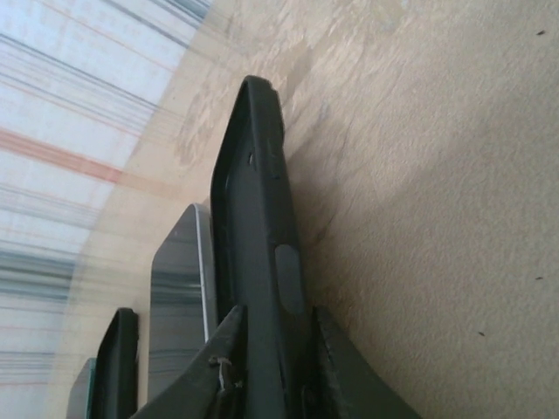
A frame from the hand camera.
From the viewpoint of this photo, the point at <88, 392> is 27.1 cm away.
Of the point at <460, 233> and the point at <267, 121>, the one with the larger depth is the point at <267, 121>.
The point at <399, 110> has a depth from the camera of 10.7 cm.
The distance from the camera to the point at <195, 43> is 35.4 cm.
